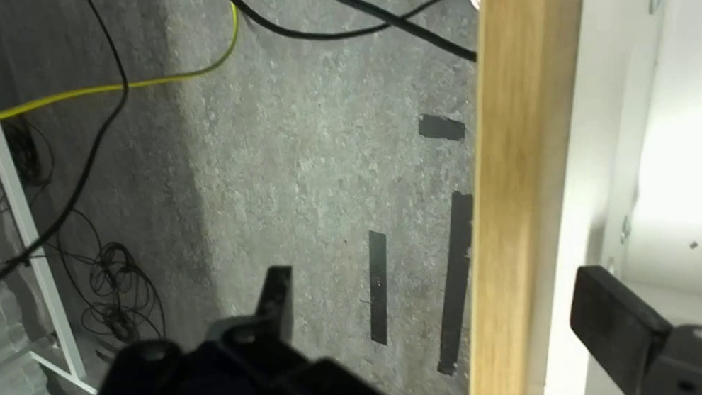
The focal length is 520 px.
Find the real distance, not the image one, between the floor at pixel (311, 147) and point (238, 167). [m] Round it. 0.3 metres
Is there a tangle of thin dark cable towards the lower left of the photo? Yes, a loose tangle of thin dark cable is lying there.
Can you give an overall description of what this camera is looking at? The camera looks down at a mottled grey floor with several cables running over it and some dark strips stuck to it. A light wooden edge runs down the right side, next to a bright white surface. Dark gripper parts show along the bottom and at the right.
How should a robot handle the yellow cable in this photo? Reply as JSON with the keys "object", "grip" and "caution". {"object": "yellow cable", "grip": "pinch it gently around its thickness", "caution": "lift it slowly and avoid pulling hard or kinking it, since its ends are out of view and may be connected"}
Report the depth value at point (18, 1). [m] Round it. 1.7 metres
